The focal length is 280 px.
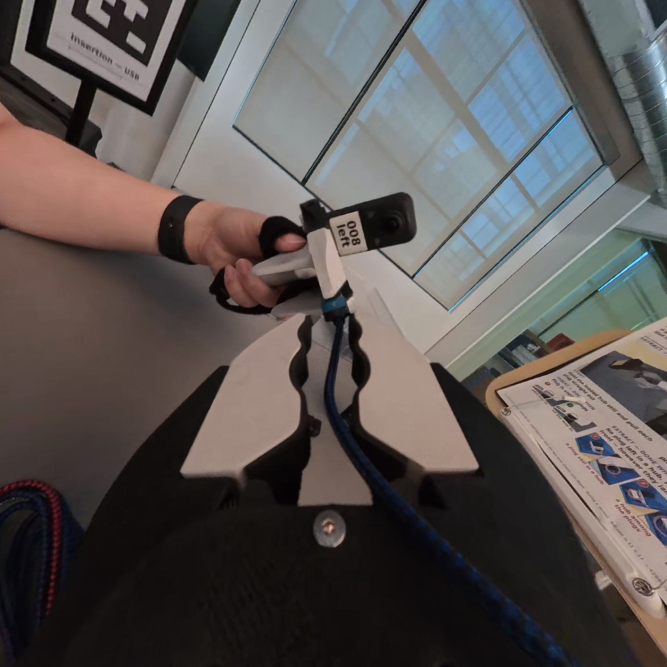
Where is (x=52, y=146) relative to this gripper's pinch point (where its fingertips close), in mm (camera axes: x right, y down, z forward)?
(-256, -164, 111)

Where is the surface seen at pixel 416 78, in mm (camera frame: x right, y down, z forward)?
(688, -2116, 2323)

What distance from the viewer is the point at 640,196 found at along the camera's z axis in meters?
2.588

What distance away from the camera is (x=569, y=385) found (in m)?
0.391

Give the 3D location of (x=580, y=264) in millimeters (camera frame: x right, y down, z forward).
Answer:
(2640, -740, 2989)

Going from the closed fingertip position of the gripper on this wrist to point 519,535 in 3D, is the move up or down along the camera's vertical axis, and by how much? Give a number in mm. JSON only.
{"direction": "down", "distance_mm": 45}

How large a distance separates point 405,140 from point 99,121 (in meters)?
2.366

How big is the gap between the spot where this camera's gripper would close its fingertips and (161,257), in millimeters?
339

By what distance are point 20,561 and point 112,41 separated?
0.867 metres

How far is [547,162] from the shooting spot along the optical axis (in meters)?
2.761

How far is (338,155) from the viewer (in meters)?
2.543

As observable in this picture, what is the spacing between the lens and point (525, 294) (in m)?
3.031

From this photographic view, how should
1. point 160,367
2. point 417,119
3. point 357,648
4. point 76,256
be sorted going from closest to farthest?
point 357,648, point 160,367, point 76,256, point 417,119

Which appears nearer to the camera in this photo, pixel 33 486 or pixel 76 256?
pixel 33 486

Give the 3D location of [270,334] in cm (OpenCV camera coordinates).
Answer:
(-2.5, 0.0, 11.2)

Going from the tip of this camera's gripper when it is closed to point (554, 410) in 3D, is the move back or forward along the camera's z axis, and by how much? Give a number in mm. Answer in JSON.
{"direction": "forward", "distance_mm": 231}

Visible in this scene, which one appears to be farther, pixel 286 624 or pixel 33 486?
pixel 33 486

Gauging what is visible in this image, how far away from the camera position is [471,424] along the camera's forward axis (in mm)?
74

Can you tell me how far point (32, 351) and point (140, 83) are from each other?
2.555 feet

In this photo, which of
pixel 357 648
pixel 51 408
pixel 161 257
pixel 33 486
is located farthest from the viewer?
pixel 161 257

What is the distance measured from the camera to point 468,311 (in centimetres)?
349.3

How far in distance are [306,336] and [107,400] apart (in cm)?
18.3

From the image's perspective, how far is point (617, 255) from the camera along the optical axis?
2793mm

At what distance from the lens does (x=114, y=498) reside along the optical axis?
0.192ft

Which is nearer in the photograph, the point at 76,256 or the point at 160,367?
the point at 160,367

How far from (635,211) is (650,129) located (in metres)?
0.893

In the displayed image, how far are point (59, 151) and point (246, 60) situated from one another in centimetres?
267.0
